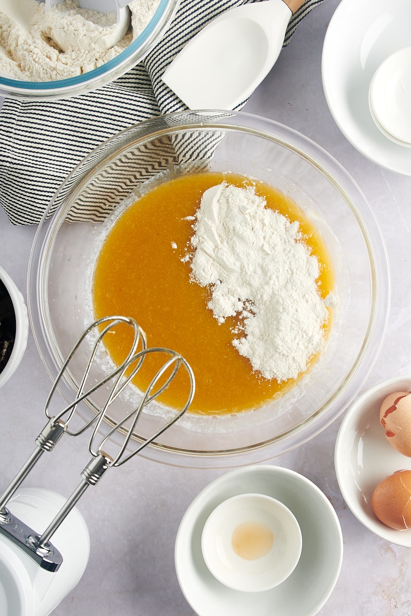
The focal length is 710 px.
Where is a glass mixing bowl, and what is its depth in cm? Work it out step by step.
Position in the image: (245, 157)
Opposite edges: (77, 167), (361, 382)
Size in the image = sqrt((361 - 77)^2 + (382 - 167)^2) = 356 px
Real size: about 25.4 cm
Depth = focal length * real size / size in the image = 710 * 25.4 / 356 = 50.7 cm
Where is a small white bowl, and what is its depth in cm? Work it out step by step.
Position in the image: (250, 542)
Opposite edges: (201, 544), (301, 541)
Size in the image = sqrt((301 - 201)^2 + (544 - 541)^2) = 100 px
Real size: about 7.0 cm
Depth = focal length * real size / size in the image = 710 * 7.0 / 100 = 49.7 cm
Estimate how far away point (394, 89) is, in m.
0.504
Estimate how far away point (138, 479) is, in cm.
52.4
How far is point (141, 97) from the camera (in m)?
0.507
